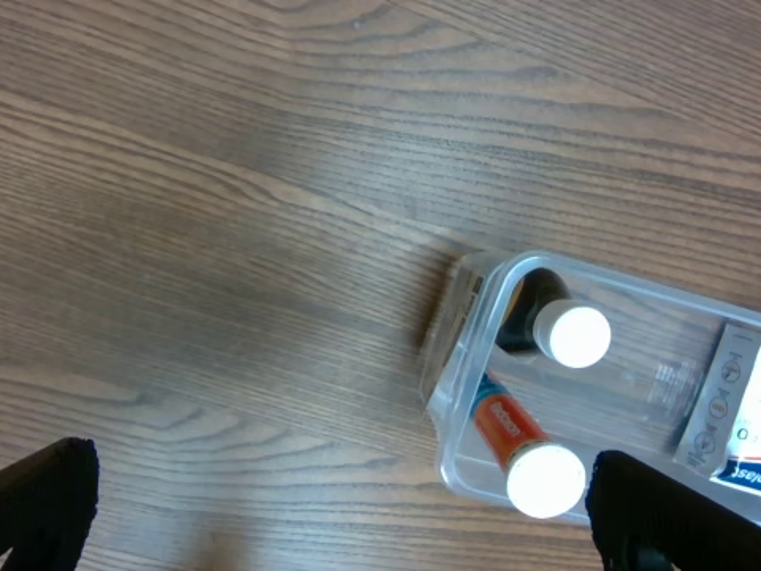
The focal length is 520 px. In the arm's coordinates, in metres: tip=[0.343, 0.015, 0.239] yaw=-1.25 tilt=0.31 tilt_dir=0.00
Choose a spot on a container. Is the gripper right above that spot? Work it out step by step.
Container: at (615, 405)
Where the gripper would land: (301, 277)
Gap right in the image ≈ 0.229 m
Gap up in the image ≈ -0.096 m
Image right, in the arm's axes = (cos(yaw), sin(yaw)) = (cos(-1.25), sin(-1.25)) = (0.315, -0.949)
Image up, in the arm's axes = (-sin(yaw), cos(yaw)) = (0.949, 0.315)
Move = gap right * image right + gap up * image up = 0.229 * (0.315, -0.949) + (-0.096) * (0.949, 0.315) = (-0.019, -0.248) m
New position = tip + move = (0.343, 0.015) + (-0.019, -0.248) = (0.324, -0.233) m
Length of the move = sqrt((-0.019)^2 + (-0.248)^2) = 0.249 m
Lined up (within 0.02 m)? 0.249 >= 0.02, so no
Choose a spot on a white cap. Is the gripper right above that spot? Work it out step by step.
White cap: at (569, 325)
Where the gripper would land: (301, 277)
Gap right in the image ≈ 0.120 m
Gap up in the image ≈ -0.007 m
Image right, in the arm's axes = (cos(yaw), sin(yaw)) = (cos(-1.25), sin(-1.25)) = (0.315, -0.949)
Image up, in the arm's axes = (-sin(yaw), cos(yaw)) = (0.949, 0.315)
Move = gap right * image right + gap up * image up = 0.120 * (0.315, -0.949) + (-0.007) * (0.949, 0.315) = (0.031, -0.116) m
New position = tip + move = (0.343, 0.015) + (0.031, -0.116) = (0.374, -0.101) m
Length of the move = sqrt(0.031^2 + (-0.116)^2) = 0.120 m
Lined up (within 0.02 m)? 0.120 >= 0.02, so no
